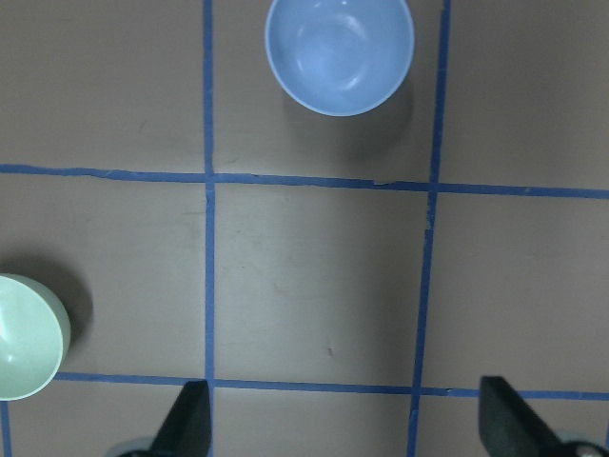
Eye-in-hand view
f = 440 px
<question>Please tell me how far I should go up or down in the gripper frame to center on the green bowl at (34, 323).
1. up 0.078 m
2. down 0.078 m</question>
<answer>2</answer>
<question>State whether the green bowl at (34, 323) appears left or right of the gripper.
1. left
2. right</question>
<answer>1</answer>
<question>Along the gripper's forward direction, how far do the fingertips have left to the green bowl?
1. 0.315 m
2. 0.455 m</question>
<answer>1</answer>
